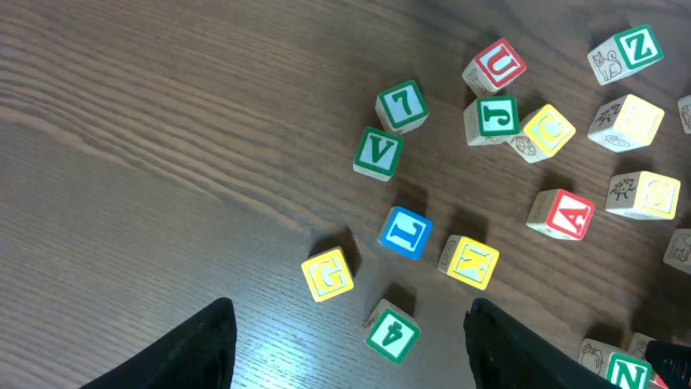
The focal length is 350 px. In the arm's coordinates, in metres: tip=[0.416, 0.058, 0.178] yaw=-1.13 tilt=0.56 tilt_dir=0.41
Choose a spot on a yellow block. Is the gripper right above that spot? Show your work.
Yellow block: at (325, 268)
Spot straight below the gripper: (341, 265)
Error right in the image ≈ -0.011 m
Error up in the image ≈ -0.002 m
Image right, in the arm's axes = (cos(yaw), sin(yaw)) = (cos(-1.13), sin(-1.13)) = (0.427, -0.904)
Image up, in the arm's axes = (-sin(yaw), cos(yaw)) = (0.904, 0.427)
Move = error right × image right + error up × image up = -0.011 × (0.427, -0.904) + (-0.002) × (0.904, 0.427) = (-0.007, 0.009) m
Goal = tip + move = (0.416, 0.058) + (-0.007, 0.009) = (0.409, 0.067) m
Length of the move = √((-0.007)² + 0.009²) = 0.011 m
Lined up (within 0.02 m)? 0.011 < 0.02, so yes
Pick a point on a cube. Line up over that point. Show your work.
Cube: at (495, 68)
Spot straight below the gripper: (341, 265)
Error right in the image ≈ 0.113 m
Error up in the image ≈ 0.147 m
Image right, in the arm's axes = (cos(yaw), sin(yaw)) = (cos(-1.13), sin(-1.13)) = (0.427, -0.904)
Image up, in the arm's axes = (-sin(yaw), cos(yaw)) = (0.904, 0.427)
Move = error right × image right + error up × image up = 0.113 × (0.427, -0.904) + 0.147 × (0.904, 0.427) = (0.181, -0.039) m
Goal = tip + move = (0.416, 0.058) + (0.181, -0.039) = (0.597, 0.019) m
Length of the move = √(0.181² + (-0.039)²) = 0.185 m
Lined up to begin with (within 0.02 m)? 0.185 ≥ 0.02, so no
